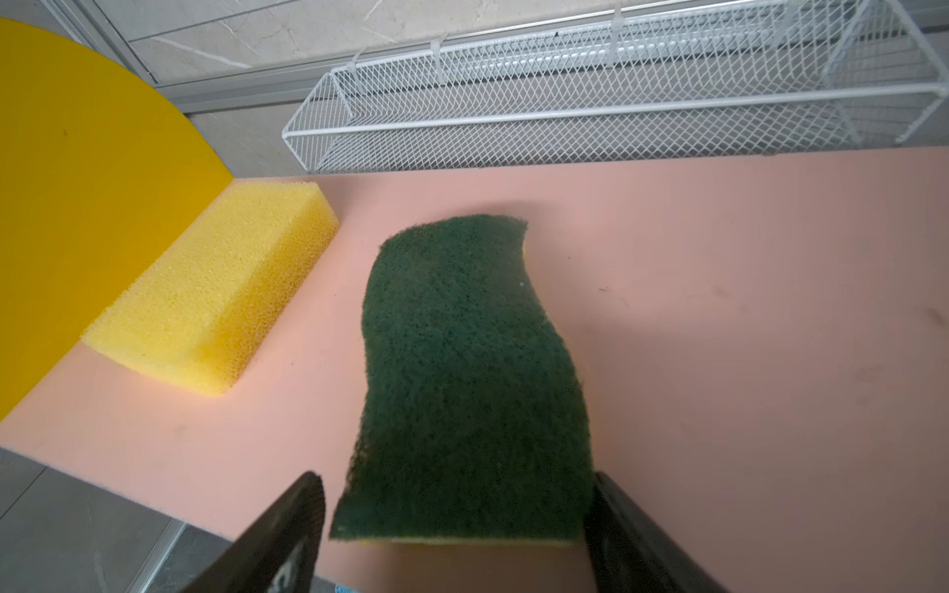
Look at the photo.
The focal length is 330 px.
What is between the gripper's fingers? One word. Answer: Sponge
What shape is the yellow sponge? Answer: A rectangular block
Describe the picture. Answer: Two sponges, one showing a dark green scouring side and one yellow, lie on a pink surface with a white wire basket behind and black gripper fingers in front.
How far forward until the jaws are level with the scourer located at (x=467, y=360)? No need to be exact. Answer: around 2 cm
